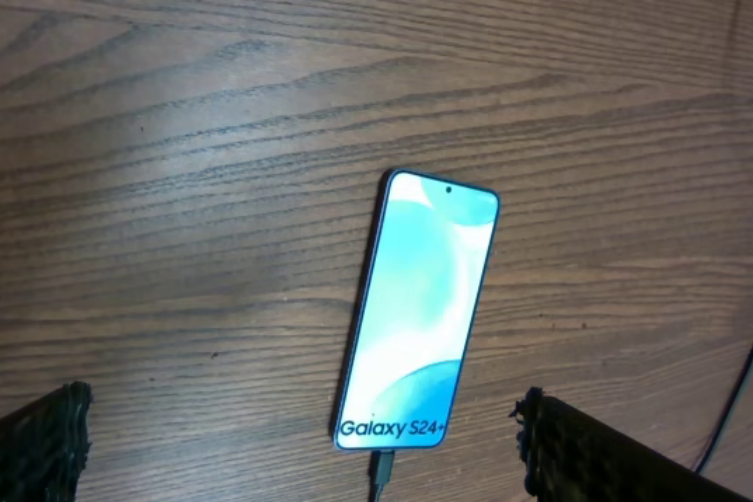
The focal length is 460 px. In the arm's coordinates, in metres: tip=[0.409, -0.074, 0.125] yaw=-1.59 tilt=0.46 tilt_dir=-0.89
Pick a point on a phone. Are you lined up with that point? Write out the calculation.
Phone: at (438, 212)
Going straight down, the gripper lands at: (208, 281)
Offset right in the image ≈ 0.121 m
Offset up in the image ≈ 0.032 m
Image right, in the arm's axes = (cos(yaw), sin(yaw)) = (cos(-1.59), sin(-1.59)) = (-0.019, -1.000)
Image up, in the arm's axes = (-sin(yaw), cos(yaw)) = (1.000, -0.019)
Move = offset right × image right + offset up × image up = 0.121 × (-0.019, -1.000) + 0.032 × (1.000, -0.019) = (0.030, -0.122) m
Target = tip + move = (0.409, -0.074) + (0.030, -0.122) = (0.439, -0.196) m
Distance to move = √(0.030² + (-0.122)²) = 0.126 m
Lined up (within 0.02 m)? 0.126 ≥ 0.02, so no
